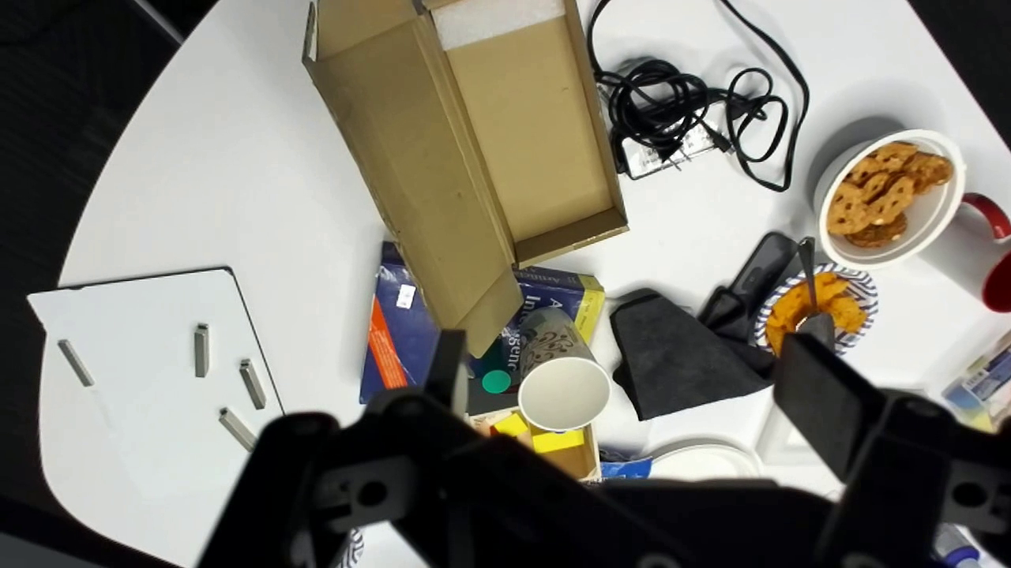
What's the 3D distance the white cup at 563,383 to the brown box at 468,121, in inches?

It's about 10.3 in.

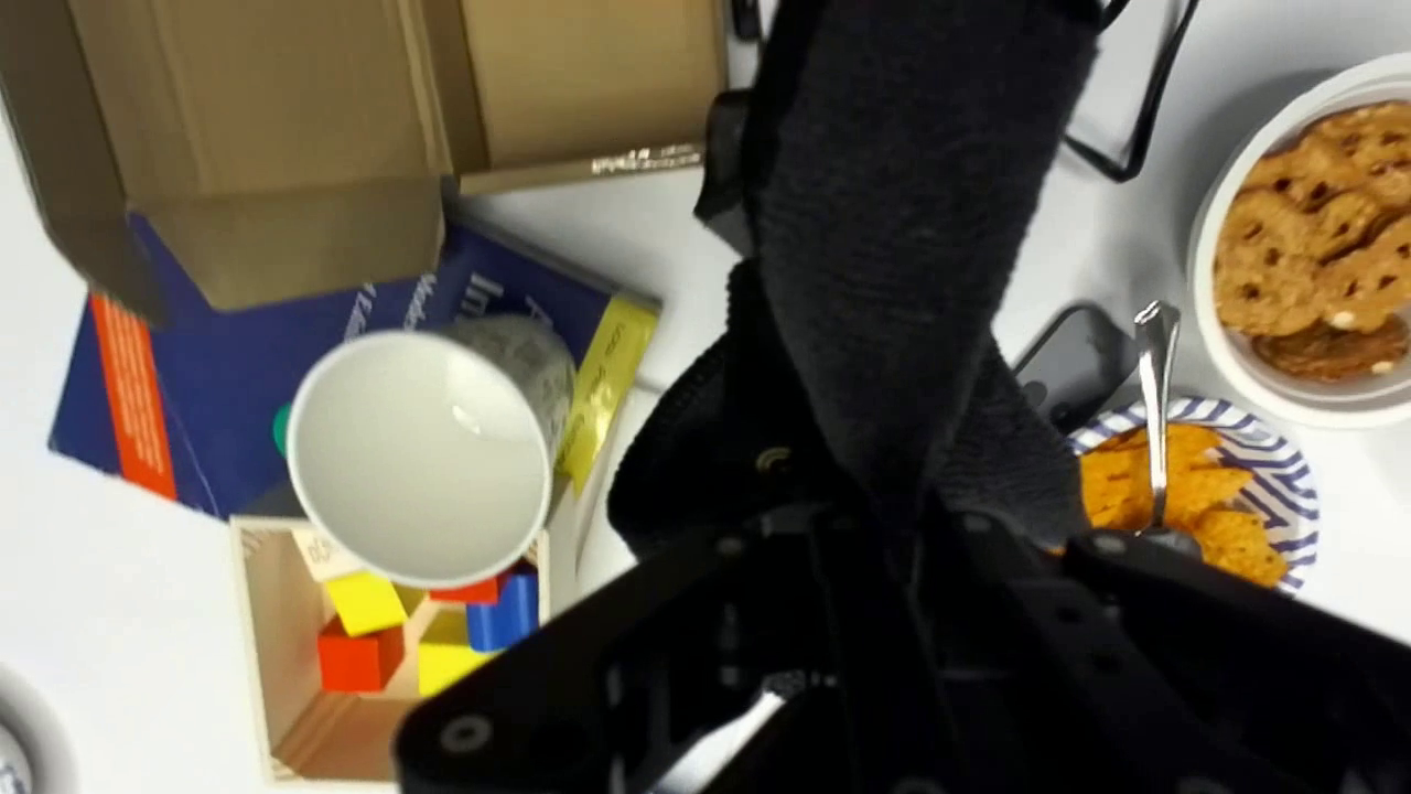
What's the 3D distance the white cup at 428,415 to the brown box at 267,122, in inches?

It's about 5.0 in.

